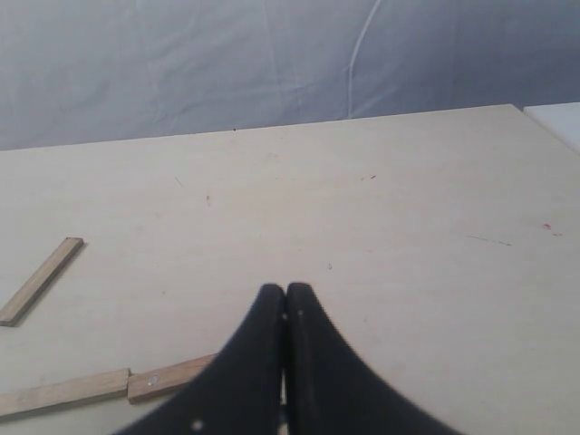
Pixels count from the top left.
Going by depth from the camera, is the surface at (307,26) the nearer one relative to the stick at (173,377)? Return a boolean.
false
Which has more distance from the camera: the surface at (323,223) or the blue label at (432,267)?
This image doesn't seem to have a blue label in it.
